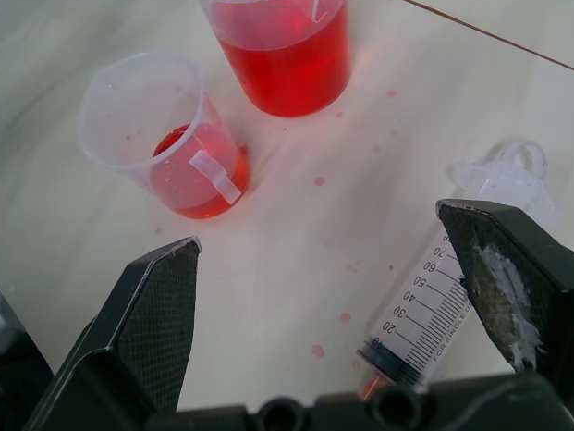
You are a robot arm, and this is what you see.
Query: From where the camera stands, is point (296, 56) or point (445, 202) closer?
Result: point (445, 202)
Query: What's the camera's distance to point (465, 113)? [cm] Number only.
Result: 24.7
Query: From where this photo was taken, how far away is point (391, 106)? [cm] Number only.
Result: 25.9
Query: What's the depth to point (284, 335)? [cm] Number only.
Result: 21.6
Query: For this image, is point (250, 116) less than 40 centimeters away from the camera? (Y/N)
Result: Y
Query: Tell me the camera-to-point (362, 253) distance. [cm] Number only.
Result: 22.6
